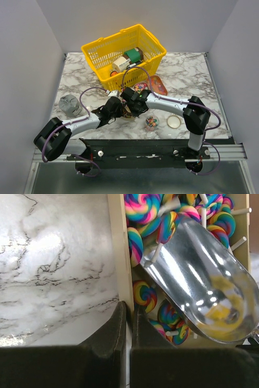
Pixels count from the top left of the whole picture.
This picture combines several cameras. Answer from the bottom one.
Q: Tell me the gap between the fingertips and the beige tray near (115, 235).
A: 5.5 centimeters.
